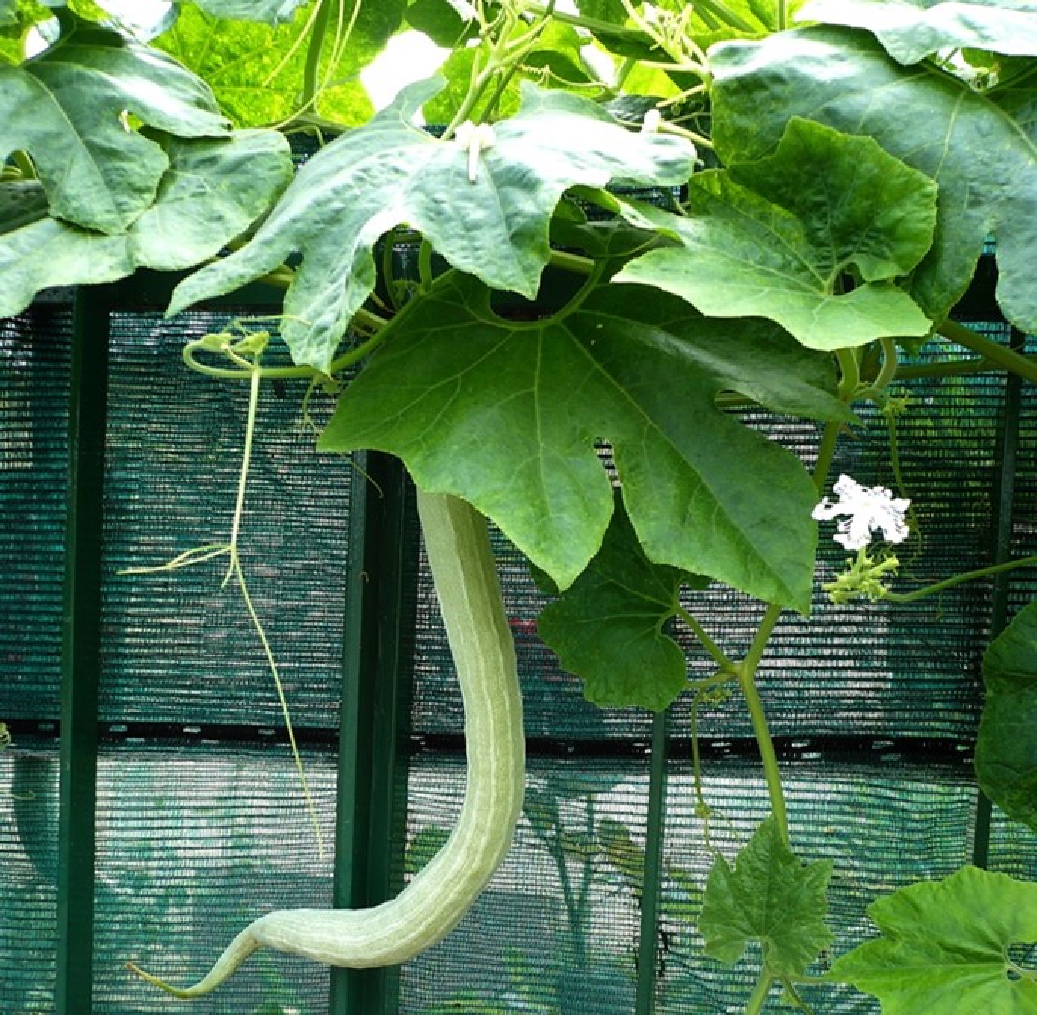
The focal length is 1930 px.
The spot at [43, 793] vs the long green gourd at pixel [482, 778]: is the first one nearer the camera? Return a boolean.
false

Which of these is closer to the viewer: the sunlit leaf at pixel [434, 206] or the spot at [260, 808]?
the sunlit leaf at pixel [434, 206]

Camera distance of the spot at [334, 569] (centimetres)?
125.2 centimetres

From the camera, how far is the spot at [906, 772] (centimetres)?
120.7 centimetres

